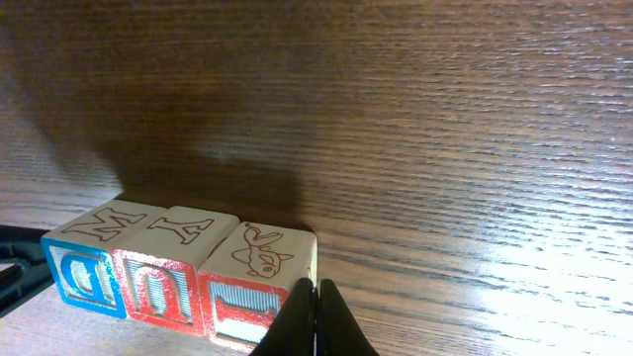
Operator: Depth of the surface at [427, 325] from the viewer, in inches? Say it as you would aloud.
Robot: Five inches
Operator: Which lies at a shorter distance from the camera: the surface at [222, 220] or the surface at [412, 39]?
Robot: The surface at [412, 39]
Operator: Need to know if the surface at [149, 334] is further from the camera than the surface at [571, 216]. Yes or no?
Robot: Yes
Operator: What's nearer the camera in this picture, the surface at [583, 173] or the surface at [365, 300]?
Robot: The surface at [583, 173]
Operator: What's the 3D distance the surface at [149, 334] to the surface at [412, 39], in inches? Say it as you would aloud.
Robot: Seven inches
